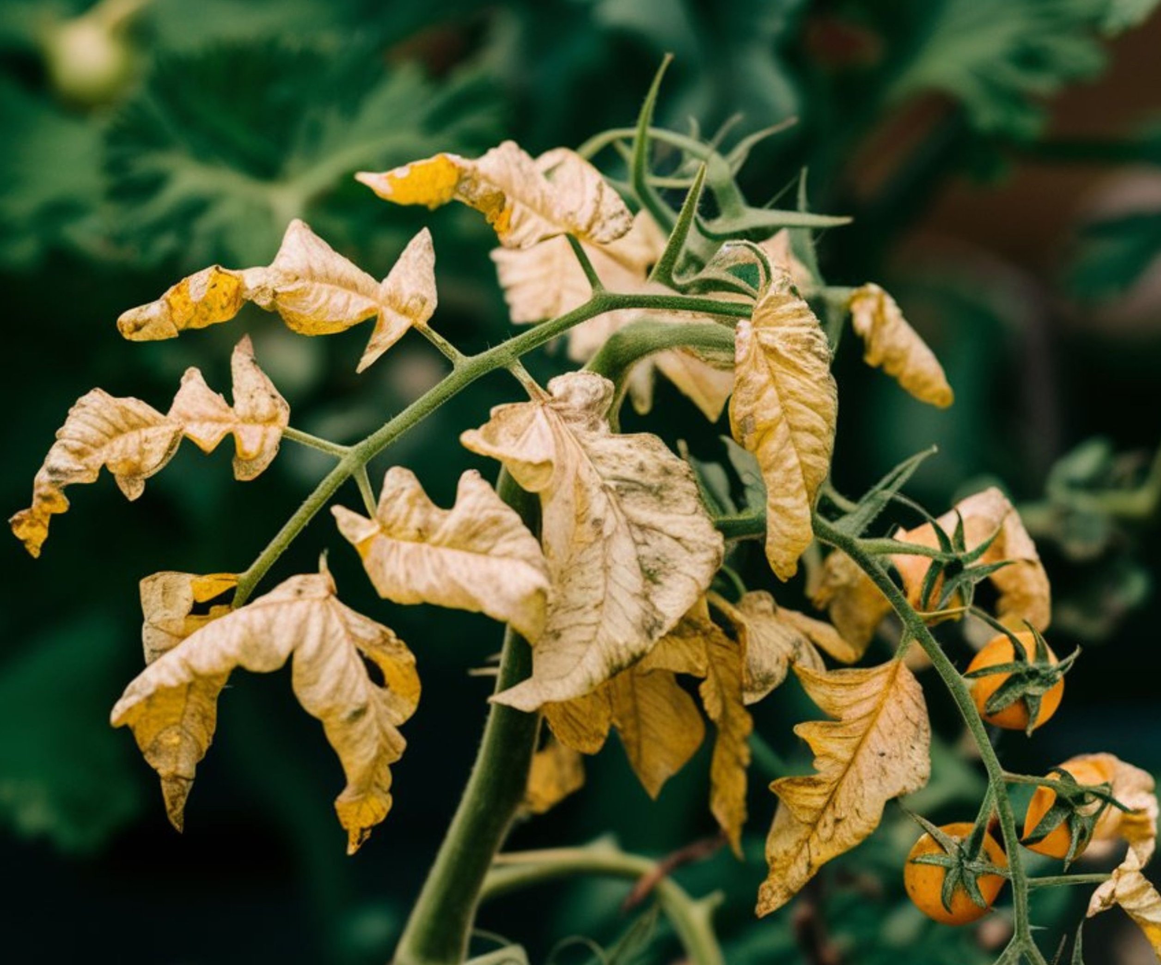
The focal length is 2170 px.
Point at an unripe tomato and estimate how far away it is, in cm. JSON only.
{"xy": [933, 879], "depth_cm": 53.8}
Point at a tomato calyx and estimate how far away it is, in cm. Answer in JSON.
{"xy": [1024, 676], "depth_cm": 52.9}
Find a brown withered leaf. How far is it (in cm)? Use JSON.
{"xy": [600, 534], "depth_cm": 49.3}
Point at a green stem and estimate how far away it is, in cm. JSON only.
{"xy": [456, 387], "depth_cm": 50.0}
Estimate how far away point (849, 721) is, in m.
0.524
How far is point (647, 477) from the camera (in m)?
0.501
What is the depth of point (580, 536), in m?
0.494
